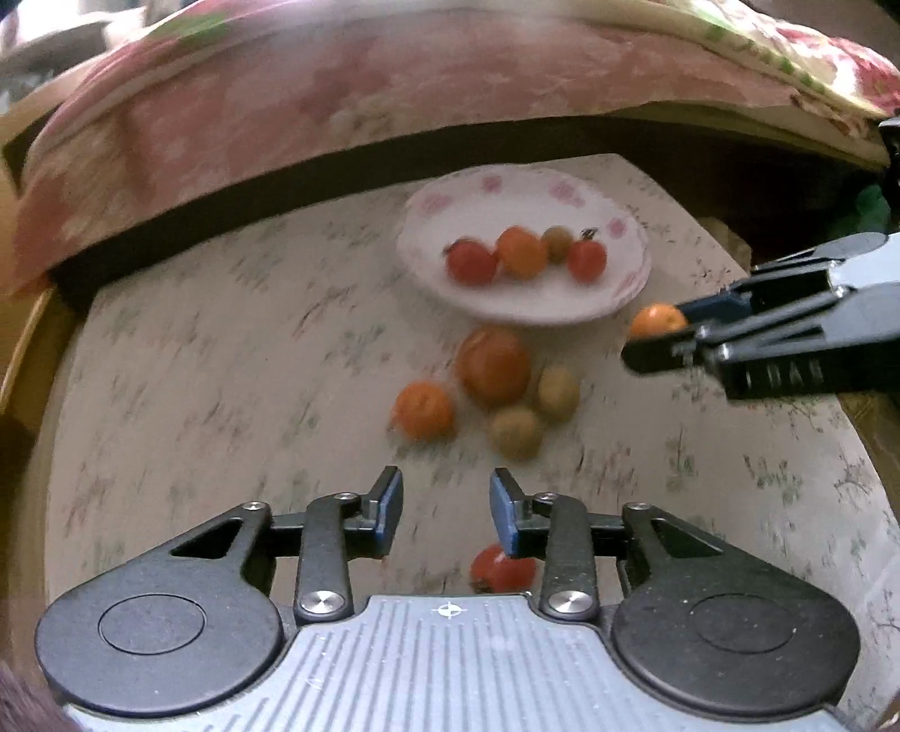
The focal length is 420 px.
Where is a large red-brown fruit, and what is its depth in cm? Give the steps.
Position in the image: (492, 359)
Edges: (472, 333), (517, 401)
Size in pixels = √((517 − 472)² + (401 − 333)²) = 82 px
Actual size ≈ 4.3 cm
Depth = focal length × actual size ÷ size in pixels = 420 × 4.3 ÷ 82 = 22.0 cm
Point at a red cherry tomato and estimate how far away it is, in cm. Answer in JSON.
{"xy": [492, 572], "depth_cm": 17.8}
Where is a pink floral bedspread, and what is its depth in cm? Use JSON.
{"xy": [239, 90], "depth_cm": 25.4}
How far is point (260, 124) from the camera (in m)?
0.278
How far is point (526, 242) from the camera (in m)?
0.268
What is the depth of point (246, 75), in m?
0.249
